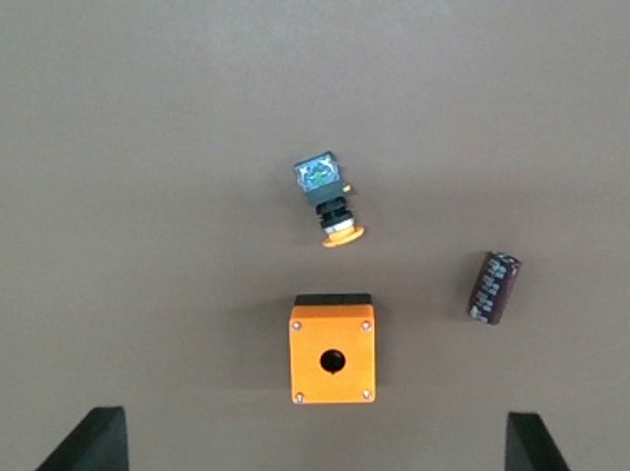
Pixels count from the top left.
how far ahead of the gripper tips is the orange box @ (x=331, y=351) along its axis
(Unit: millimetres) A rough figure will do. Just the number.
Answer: 386
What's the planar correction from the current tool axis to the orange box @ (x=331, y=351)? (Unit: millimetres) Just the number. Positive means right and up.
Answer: (-15, -123)
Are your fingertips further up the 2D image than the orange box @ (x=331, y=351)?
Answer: no
